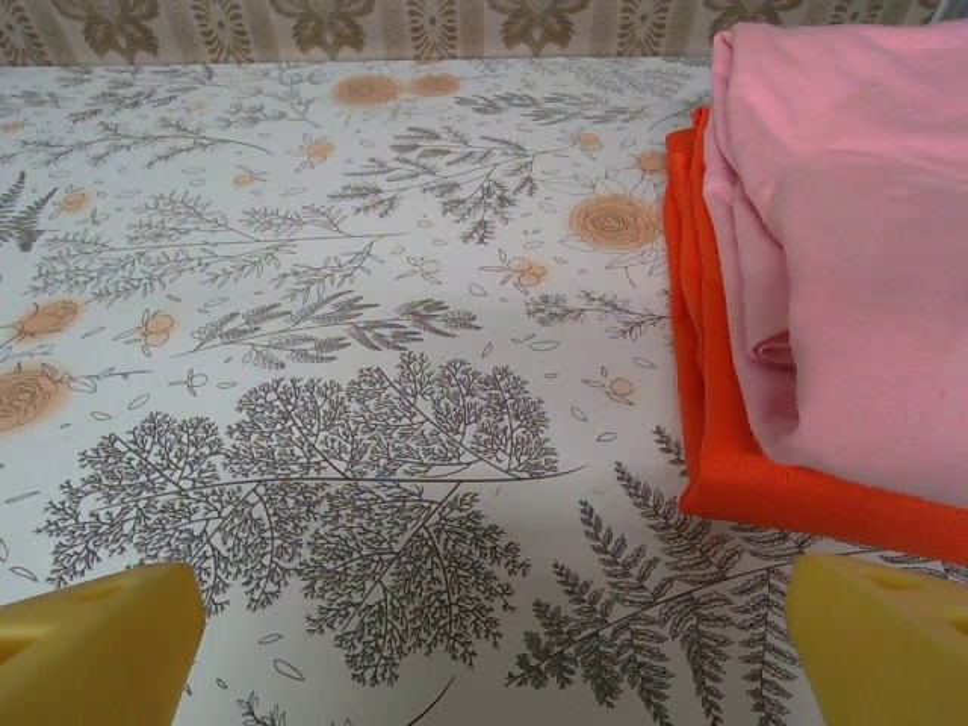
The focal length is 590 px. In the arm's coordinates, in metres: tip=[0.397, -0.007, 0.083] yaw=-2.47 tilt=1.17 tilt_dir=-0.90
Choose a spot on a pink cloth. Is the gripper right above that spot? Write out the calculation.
Pink cloth: pixel (835, 189)
Where the gripper would land: (498, 693)
Error right in the image ≈ 0.105 m
Error up in the image ≈ 0.117 m
Image right, in the arm's axes = (cos(yaw), sin(yaw)) = (cos(-2.47), sin(-2.47)) = (-0.783, -0.622)
Image up, in the arm's axes = (-sin(yaw), cos(yaw)) = (0.622, -0.783)
Move = error right × image right + error up × image up = 0.105 × (-0.783, -0.622) + 0.117 × (0.622, -0.783) = (-0.009, -0.157) m
Goal = tip + move = (0.397, -0.007) + (-0.009, -0.157) = (0.388, -0.164) m
Length of the move = √((-0.009)² + (-0.157)²) = 0.157 m
Lined up (within 0.02 m)? 0.157 ≥ 0.02, so no
